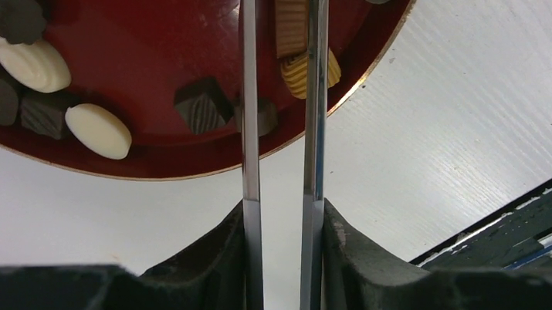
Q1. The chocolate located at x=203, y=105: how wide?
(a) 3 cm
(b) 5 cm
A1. (a)

